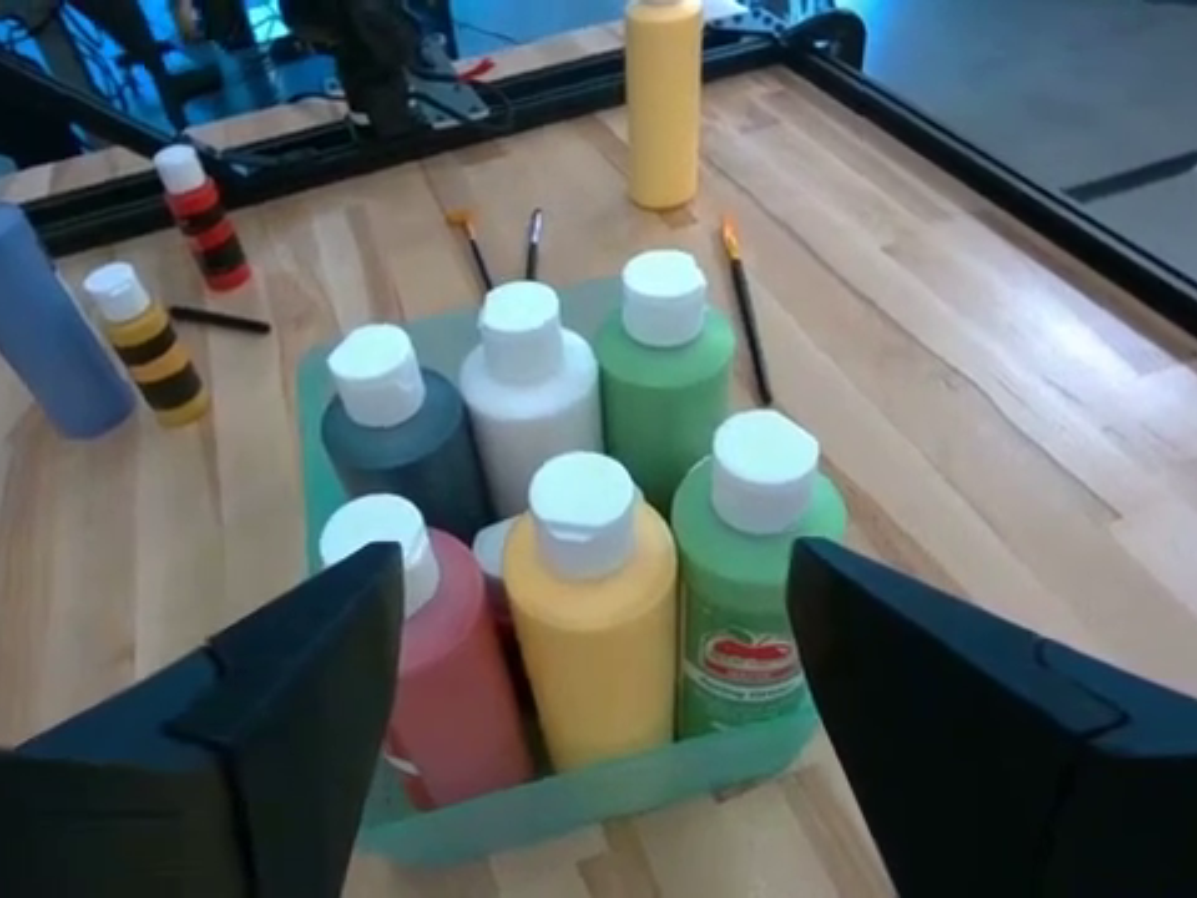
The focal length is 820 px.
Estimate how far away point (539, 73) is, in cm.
74.1
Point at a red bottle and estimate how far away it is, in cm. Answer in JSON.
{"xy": [457, 747], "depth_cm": 24.8}
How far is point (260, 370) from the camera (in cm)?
52.0
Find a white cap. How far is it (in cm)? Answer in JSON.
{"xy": [769, 450], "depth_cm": 21.2}
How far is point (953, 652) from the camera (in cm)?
7.4
